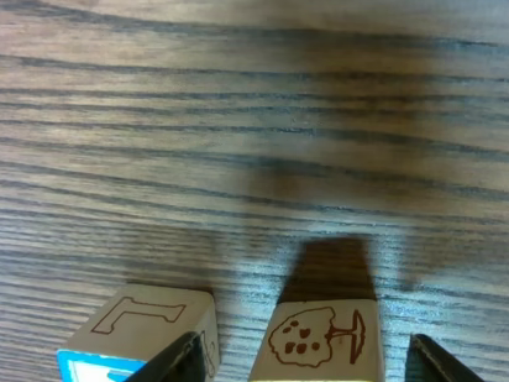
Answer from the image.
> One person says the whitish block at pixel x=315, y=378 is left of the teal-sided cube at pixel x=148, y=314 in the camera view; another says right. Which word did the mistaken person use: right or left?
left
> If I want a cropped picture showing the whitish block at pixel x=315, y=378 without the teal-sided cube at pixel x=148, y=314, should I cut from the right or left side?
left
